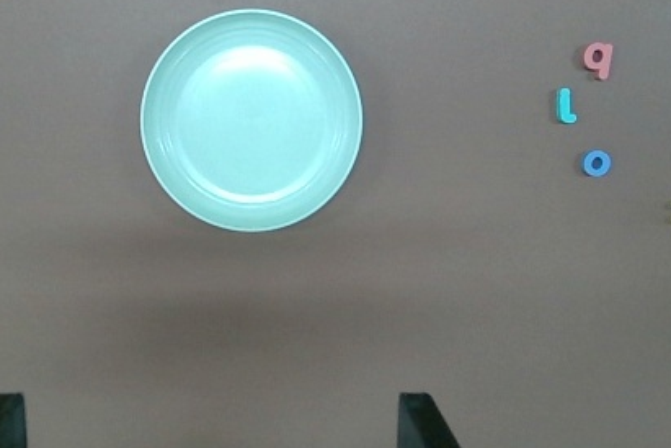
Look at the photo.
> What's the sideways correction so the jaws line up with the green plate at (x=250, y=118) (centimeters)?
right 0.7
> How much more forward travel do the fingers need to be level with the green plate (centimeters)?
42.3
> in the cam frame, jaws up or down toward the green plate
up
